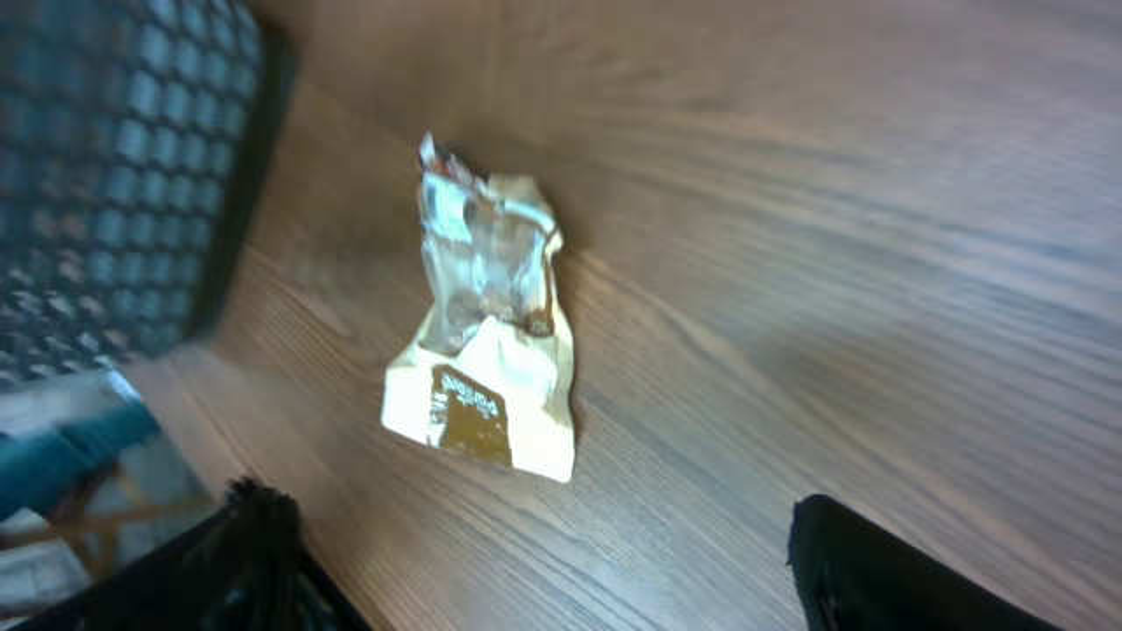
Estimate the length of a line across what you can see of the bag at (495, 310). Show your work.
Actual span ≈ 19.7 cm
Edges: (473, 458), (516, 176)
Apparent span = √((516 − 473)² + (458 − 176)²) = 285 px
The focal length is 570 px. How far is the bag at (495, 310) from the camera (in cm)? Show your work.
Depth = focal length × actual span ÷ apparent span = 570 × 19.7 ÷ 285 = 39.4 cm
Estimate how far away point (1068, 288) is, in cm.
25.3
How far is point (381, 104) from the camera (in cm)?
46.4
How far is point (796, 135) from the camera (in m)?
0.31
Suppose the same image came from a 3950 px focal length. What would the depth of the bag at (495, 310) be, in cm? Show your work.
Depth = focal length × actual span ÷ apparent span = 3950 × 19.7 ÷ 285 = 273.0 cm
